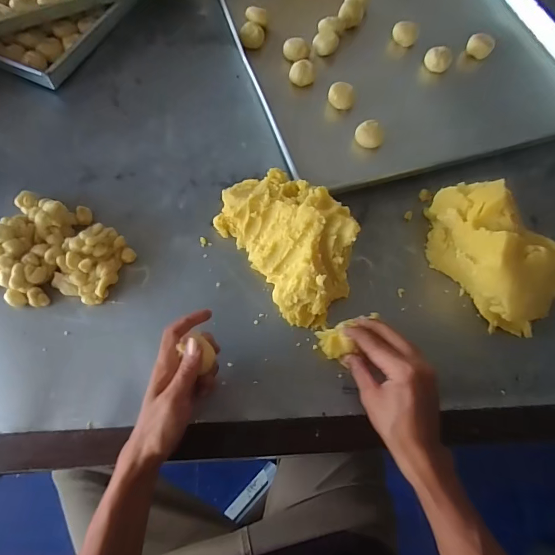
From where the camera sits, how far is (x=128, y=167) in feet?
1.791

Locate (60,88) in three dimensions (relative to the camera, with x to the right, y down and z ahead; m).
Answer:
(-0.332, -0.284, 0.580)

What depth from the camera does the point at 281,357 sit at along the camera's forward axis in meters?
0.447

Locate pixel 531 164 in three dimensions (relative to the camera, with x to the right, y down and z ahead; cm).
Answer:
(36.8, -16.3, 59.2)

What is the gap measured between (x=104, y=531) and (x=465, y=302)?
466 mm

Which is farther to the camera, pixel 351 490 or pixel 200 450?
pixel 351 490

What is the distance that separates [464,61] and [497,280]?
427 millimetres

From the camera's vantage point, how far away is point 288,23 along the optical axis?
2.766 ft

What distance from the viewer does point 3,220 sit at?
18.35 inches

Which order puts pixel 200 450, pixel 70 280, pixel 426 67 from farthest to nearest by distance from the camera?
pixel 426 67, pixel 70 280, pixel 200 450

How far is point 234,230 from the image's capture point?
1.658ft

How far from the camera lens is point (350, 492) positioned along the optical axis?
1.644ft

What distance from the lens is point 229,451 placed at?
1.327ft

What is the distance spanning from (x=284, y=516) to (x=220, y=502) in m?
0.598

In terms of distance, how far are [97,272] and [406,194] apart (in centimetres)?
42.5

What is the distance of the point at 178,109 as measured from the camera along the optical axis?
1.946 feet

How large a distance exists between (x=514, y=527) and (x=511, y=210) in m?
1.043

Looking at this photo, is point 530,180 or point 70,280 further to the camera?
point 530,180

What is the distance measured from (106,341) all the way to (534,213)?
59.7 centimetres

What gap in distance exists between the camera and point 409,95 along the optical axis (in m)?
0.648

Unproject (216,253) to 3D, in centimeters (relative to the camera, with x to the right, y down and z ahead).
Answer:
(-8.2, -3.1, 50.1)

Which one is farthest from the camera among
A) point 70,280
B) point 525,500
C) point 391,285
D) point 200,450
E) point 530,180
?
point 525,500

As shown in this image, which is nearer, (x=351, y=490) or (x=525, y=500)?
(x=351, y=490)
